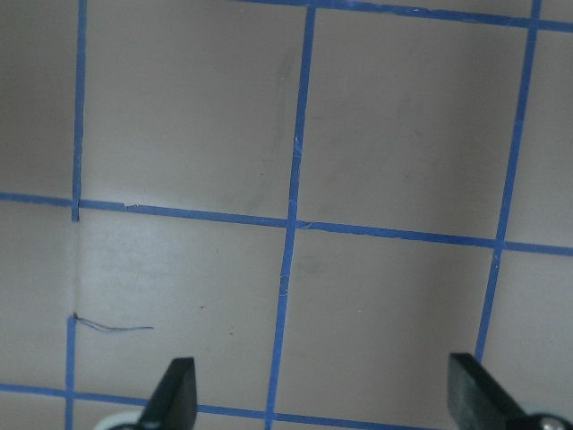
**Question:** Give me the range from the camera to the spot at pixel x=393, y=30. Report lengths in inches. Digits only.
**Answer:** 17.4

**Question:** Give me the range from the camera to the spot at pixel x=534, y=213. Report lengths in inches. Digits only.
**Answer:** 18.4

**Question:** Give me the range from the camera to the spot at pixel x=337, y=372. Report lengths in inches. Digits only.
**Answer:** 19.6

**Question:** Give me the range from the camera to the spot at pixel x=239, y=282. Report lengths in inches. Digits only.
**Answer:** 19.0

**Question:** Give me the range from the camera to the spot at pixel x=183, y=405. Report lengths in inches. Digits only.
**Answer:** 5.1

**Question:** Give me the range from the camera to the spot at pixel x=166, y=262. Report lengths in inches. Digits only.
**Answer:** 19.0

